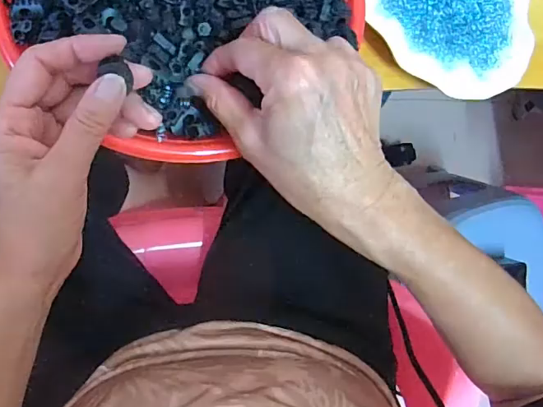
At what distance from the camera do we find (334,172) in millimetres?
261

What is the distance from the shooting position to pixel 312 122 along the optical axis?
25.1 centimetres

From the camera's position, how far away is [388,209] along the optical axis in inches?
10.78

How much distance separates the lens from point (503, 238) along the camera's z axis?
68.9cm

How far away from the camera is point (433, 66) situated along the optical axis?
14.55 inches

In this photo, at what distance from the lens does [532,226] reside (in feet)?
2.334

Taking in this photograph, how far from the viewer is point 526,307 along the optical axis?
300mm
